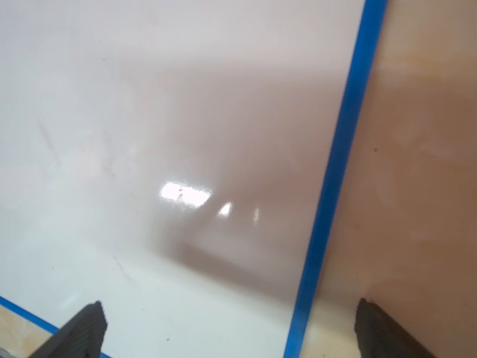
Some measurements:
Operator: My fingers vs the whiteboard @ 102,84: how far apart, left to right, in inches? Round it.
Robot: 2 inches to the left to line up with the whiteboard.
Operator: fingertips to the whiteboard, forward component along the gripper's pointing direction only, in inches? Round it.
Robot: The whiteboard: 2 inches.
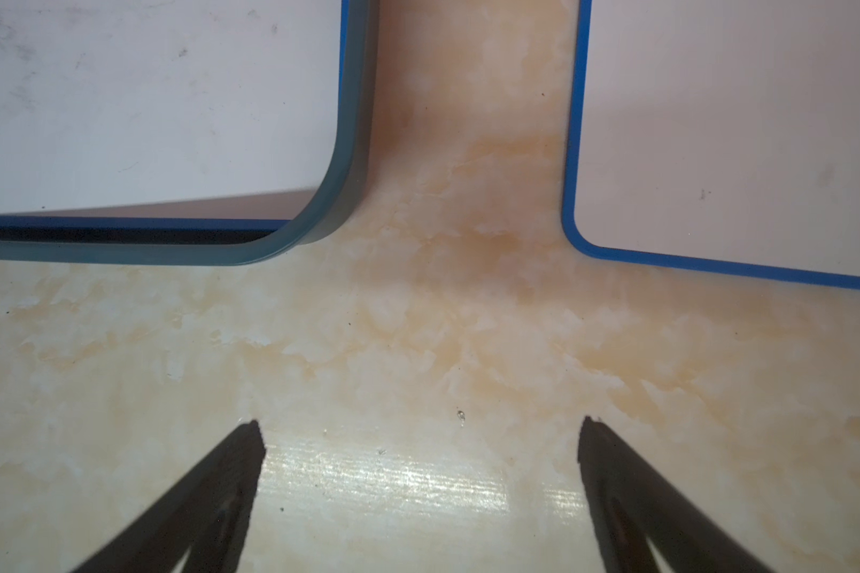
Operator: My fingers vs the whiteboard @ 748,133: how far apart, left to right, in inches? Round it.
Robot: 7 inches to the right to line up with the whiteboard @ 748,133.
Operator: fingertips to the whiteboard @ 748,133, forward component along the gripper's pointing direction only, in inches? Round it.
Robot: The whiteboard @ 748,133: 5 inches.
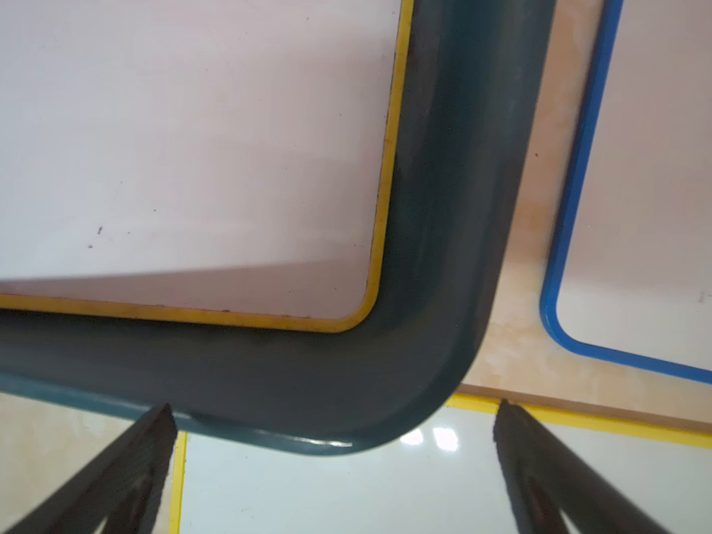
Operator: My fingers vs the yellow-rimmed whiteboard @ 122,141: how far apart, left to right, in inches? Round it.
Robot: 4 inches to the left to line up with the yellow-rimmed whiteboard @ 122,141.
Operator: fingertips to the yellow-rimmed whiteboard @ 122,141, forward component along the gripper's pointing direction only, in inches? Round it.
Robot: The yellow-rimmed whiteboard @ 122,141: 4 inches.
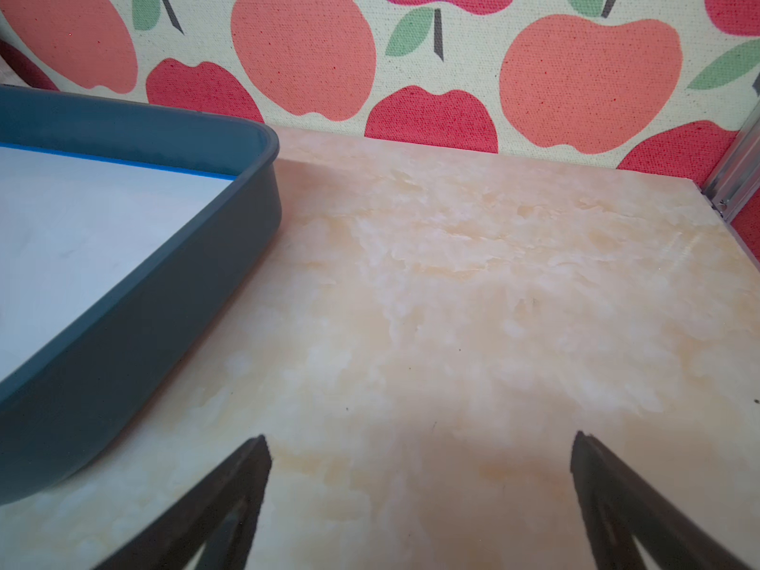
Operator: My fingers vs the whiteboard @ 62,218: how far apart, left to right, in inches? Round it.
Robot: 11 inches to the left to line up with the whiteboard.
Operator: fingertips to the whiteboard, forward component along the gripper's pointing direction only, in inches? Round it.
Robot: The whiteboard: 7 inches.
